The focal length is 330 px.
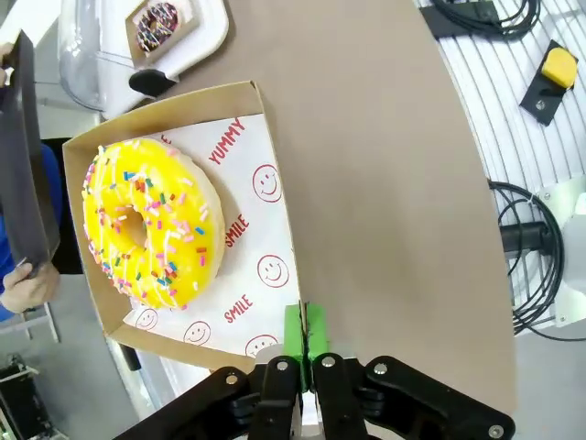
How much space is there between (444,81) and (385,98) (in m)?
0.078

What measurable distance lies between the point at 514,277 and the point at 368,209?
27.9cm

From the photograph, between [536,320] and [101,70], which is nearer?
[536,320]

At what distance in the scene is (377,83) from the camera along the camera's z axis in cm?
37.5

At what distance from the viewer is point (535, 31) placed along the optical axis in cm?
38.8

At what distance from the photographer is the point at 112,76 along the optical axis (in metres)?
0.530

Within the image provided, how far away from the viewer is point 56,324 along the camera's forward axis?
7.926 ft

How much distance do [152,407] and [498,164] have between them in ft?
1.980

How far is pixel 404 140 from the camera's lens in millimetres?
371

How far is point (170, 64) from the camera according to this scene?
18.24 inches

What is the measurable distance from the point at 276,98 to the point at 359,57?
0.408 ft

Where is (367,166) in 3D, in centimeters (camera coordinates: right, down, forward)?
(9.1, -7.0, 39.2)

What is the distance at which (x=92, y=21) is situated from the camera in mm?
526

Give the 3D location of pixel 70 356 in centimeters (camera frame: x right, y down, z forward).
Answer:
(-201.9, 120.0, 237.7)

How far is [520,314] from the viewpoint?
43.1 centimetres

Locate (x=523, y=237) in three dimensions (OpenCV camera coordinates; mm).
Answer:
(347, 20, 414)

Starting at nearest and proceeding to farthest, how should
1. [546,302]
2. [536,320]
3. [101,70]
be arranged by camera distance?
[546,302], [536,320], [101,70]

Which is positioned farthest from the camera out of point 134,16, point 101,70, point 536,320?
point 101,70

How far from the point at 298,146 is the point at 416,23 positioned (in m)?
0.226

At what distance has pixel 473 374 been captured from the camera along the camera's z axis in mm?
360

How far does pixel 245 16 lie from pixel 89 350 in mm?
2735

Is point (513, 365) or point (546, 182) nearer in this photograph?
point (513, 365)

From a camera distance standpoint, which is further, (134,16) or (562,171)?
(134,16)
